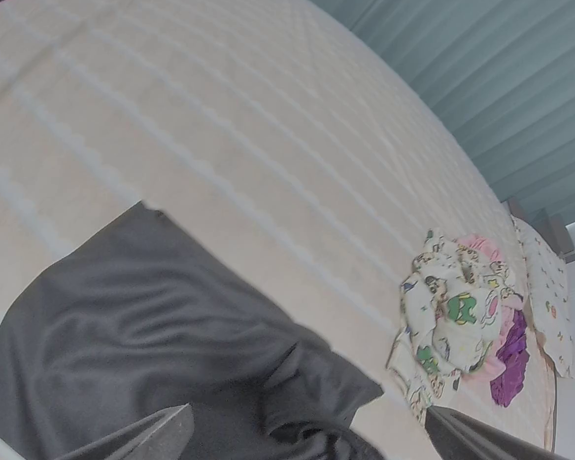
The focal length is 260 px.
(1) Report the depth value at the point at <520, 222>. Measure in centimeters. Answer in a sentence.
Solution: The range from the camera to the point at <520, 222> is 99.7 centimeters.
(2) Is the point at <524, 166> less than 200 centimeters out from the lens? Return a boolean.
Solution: True
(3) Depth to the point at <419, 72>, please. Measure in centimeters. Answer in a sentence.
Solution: The depth of the point at <419, 72> is 120.2 centimeters.
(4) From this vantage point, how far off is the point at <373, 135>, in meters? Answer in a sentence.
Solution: The point at <373, 135> is at a depth of 0.518 meters.
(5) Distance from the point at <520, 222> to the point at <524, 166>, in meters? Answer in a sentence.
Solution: The distance from the point at <524, 166> to the point at <520, 222> is 0.428 meters.
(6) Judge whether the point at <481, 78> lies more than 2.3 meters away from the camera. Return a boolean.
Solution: False
